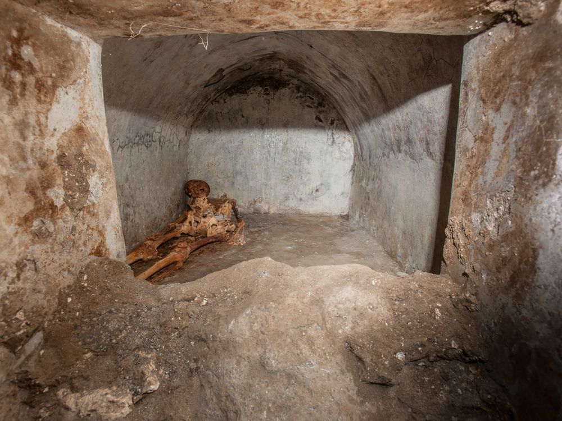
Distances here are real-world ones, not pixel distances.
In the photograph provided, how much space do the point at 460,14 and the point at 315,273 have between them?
5.52 ft

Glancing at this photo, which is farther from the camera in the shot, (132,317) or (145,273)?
(145,273)

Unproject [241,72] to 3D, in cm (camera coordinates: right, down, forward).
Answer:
(-78, -278, 612)

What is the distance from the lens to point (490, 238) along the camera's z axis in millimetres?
1693

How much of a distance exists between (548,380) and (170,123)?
571cm

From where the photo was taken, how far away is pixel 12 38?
1.50 m

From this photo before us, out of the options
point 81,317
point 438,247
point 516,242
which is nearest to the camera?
point 516,242

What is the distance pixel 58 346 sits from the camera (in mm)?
1667

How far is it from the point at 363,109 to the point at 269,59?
7.00 feet

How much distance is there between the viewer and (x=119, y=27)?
1.73 metres

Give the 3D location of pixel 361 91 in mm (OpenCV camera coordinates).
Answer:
(1192, -1764, 4508)

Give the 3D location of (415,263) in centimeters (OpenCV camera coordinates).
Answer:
(161, 63, 364)

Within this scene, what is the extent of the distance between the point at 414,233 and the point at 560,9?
2.64 metres

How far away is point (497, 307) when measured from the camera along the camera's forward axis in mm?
1614

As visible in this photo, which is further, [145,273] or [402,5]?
[145,273]

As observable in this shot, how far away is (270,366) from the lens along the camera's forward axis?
1651 millimetres

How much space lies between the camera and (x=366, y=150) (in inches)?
229

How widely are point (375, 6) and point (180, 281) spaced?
11.5 feet

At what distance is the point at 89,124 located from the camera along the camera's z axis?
1933 mm

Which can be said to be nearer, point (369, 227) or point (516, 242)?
point (516, 242)

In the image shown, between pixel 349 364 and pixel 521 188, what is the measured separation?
127 centimetres

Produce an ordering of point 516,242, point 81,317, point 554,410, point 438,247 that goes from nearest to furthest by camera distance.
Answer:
point 554,410 → point 516,242 → point 81,317 → point 438,247

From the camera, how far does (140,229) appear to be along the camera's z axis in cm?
480
